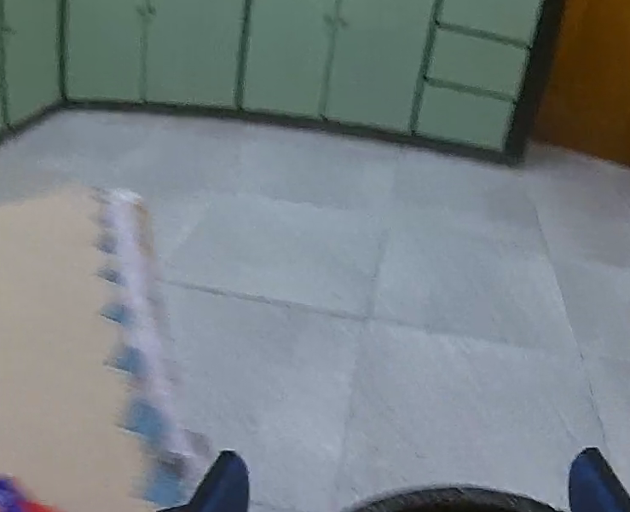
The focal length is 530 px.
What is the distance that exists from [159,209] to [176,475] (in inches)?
52.85

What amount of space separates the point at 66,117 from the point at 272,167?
1.160 meters

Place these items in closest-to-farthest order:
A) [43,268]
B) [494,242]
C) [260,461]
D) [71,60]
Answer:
[43,268]
[260,461]
[494,242]
[71,60]

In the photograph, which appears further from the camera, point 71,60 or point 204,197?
point 71,60

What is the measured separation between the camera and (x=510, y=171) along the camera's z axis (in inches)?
76.96

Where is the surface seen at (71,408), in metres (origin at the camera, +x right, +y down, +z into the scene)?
(-0.115, 0.065, 0.216)

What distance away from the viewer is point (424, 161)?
1.927 m

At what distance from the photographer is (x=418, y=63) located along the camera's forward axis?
6.145 feet

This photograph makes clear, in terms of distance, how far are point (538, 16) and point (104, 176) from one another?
1617mm

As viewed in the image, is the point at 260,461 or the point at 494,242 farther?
the point at 494,242

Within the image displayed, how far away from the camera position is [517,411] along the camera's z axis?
0.884 metres

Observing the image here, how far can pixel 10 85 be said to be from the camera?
1.848 m

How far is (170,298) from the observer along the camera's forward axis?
1118 millimetres

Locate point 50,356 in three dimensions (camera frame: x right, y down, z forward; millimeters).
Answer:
(-139, 47, 243)

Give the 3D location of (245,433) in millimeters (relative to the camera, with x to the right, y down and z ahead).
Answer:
(-120, 286, 822)

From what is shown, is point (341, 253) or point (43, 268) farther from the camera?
point (341, 253)

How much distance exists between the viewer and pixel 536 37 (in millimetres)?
1708

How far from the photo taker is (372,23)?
1832 millimetres

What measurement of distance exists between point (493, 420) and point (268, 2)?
1.715m

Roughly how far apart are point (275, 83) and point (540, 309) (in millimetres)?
1389

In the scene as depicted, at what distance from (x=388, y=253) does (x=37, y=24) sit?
6.057ft

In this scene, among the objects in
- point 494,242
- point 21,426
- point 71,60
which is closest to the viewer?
point 21,426

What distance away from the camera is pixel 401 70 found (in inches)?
74.90
